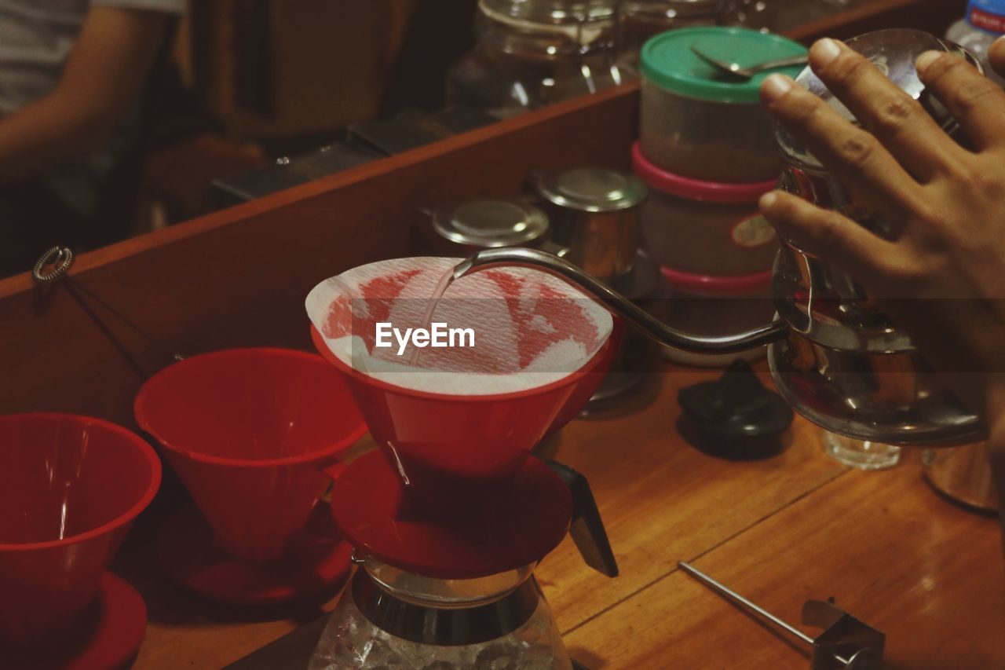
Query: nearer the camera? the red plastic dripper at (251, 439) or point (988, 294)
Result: Point (988, 294) is closer.
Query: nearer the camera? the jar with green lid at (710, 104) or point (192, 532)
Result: Point (192, 532) is closer.
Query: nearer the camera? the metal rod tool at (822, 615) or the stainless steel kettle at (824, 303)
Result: The stainless steel kettle is closer.
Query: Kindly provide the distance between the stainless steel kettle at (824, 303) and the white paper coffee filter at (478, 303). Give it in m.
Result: About 0.147m apart.
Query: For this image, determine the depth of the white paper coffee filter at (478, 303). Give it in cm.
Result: Approximately 77.9cm.
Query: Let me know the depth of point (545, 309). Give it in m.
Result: Depth: 0.767m.
